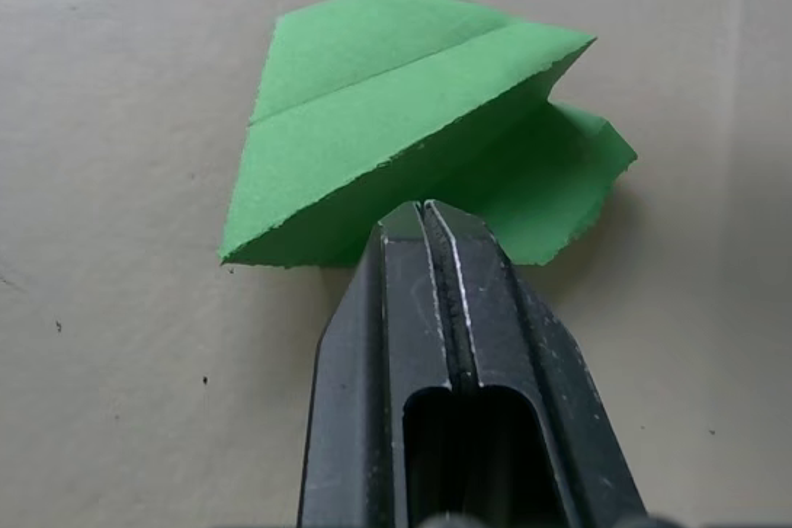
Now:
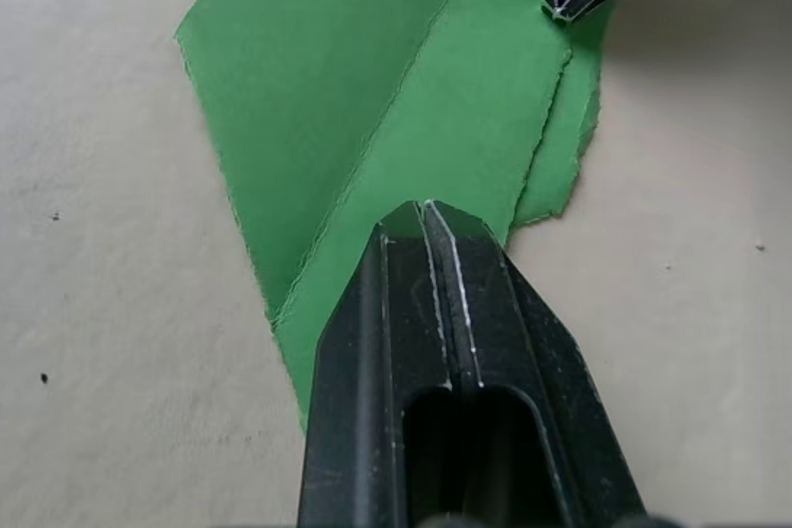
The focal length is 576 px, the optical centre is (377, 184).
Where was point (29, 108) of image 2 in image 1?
[227, 192]
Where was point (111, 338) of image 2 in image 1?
[252, 364]
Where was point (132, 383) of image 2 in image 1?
[261, 400]
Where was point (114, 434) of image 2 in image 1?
[242, 432]
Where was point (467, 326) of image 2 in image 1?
on the gripper
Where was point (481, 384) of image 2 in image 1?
on the gripper
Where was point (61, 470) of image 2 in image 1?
[204, 447]
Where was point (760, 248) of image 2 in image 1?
[714, 431]
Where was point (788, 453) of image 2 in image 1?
out of view
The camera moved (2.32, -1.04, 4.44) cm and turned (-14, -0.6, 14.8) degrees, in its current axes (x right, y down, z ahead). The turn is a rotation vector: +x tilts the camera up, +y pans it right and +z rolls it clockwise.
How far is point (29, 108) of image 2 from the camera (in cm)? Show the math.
In image 1: (227, 192)
Lens distortion: small
With the camera's turn undone = (227, 192) rotated by (14, 0.6, -14.8) degrees = (219, 89)
Shift in x = 219 - 29 = 190 px
Pixels from centre = 219 - 377 = -158 px
Depth = (focal length × move right - pixels from centre × move ahead) / shift = (576 × 2.32 - (-158) × 4.44) / 190 = (1336.32 - (-701.52)) / 190 = 2037.84 / 190 = 10.7 cm
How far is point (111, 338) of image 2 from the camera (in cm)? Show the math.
In image 1: (252, 364)
Lens distortion: small
With the camera's turn undone = (252, 364) rotated by (14, 0.6, -14.8) degrees = (294, 242)
Shift in x = 294 - 111 = 183 px
Pixels from centre = 294 - 377 = -83 px
Depth = (focal length × move right - pixels from centre × move ahead) / shift = (576 × 2.32 - (-83) × 4.44) / 183 = (1336.32 - (-368.52)) / 183 = 1704.84 / 183 = 9.3 cm
